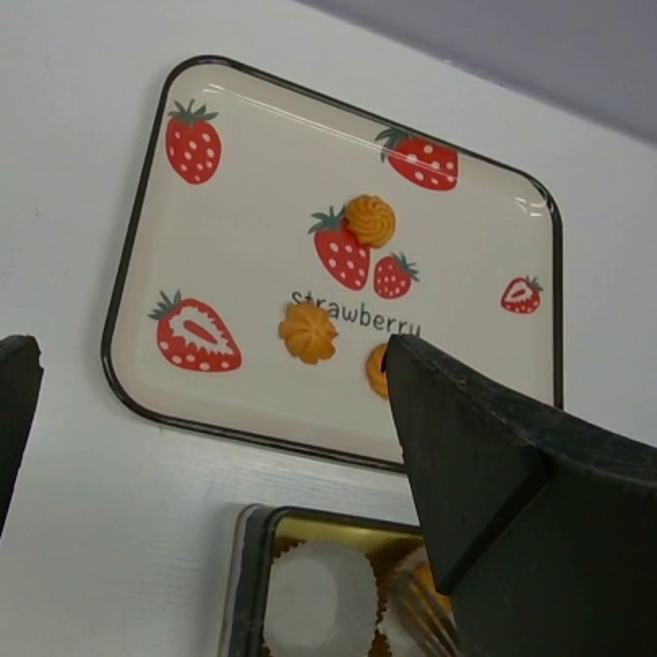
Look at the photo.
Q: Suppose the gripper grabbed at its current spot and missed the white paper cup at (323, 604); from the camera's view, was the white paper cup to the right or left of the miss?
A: right
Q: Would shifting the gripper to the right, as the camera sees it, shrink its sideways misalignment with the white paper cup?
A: yes
